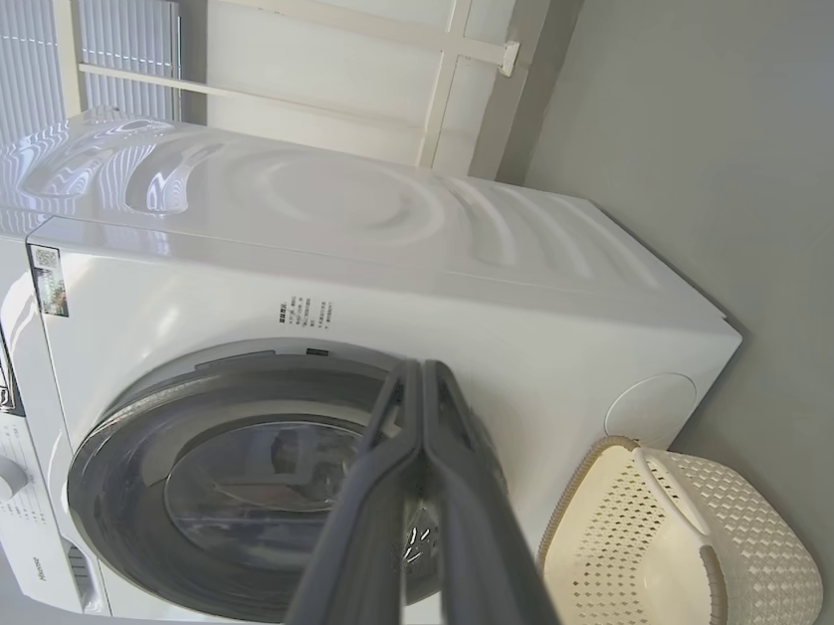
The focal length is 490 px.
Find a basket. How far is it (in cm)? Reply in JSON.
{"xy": [679, 570], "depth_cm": 57.7}
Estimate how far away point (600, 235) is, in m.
0.622
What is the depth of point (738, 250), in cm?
52.3
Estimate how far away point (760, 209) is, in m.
0.500
